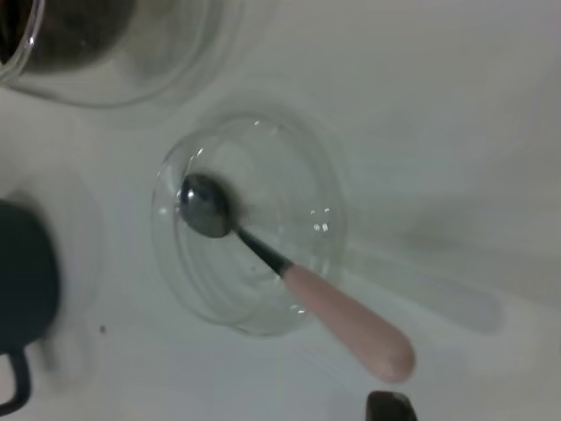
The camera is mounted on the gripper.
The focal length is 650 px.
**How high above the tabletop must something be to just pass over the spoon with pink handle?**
54 mm

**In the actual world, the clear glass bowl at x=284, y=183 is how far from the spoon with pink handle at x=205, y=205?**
41 mm

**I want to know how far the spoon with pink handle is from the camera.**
276 mm

